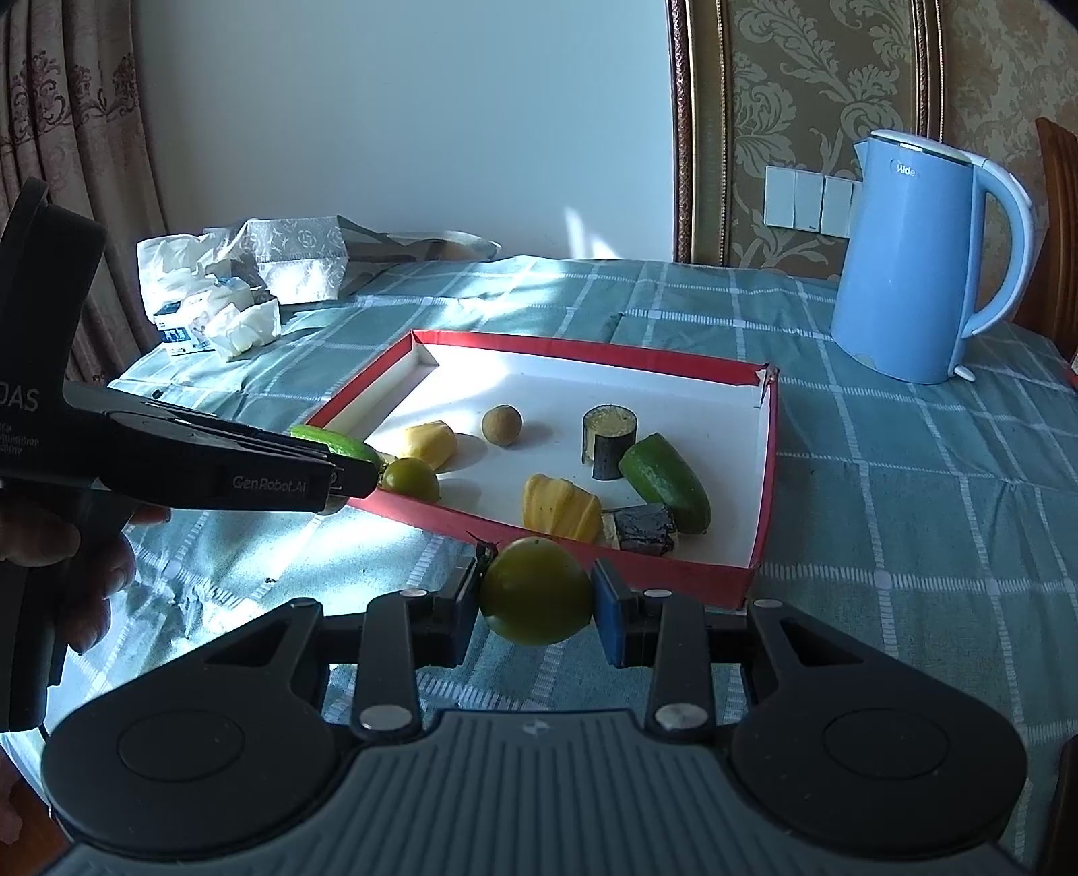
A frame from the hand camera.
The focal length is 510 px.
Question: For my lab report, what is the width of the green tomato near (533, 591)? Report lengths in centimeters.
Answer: 2.9 centimeters.

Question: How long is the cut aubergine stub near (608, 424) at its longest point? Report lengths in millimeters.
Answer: 48 millimeters.

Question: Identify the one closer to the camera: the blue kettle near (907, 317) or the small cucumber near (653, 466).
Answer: The small cucumber.

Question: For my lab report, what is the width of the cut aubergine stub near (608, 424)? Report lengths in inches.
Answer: 1.2 inches.

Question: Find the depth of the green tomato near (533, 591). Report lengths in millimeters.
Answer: 124 millimeters.

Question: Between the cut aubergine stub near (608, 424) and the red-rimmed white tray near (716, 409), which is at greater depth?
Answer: The red-rimmed white tray.

